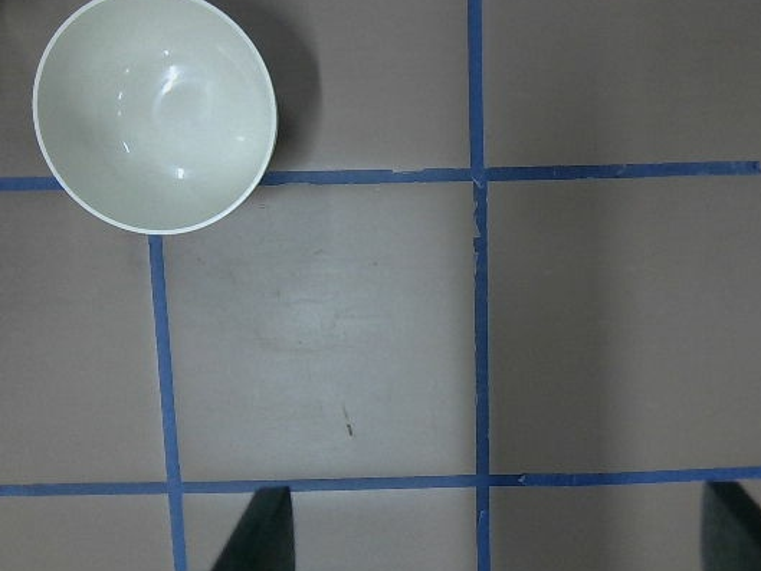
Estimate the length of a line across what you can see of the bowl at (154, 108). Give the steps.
Real size ≈ 15.2 cm
Edge pixels: (33, 110), (275, 110)
Apparent size = 275 − 33 = 242 px
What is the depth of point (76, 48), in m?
0.43
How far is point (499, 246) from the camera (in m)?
0.51
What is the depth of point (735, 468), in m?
0.54
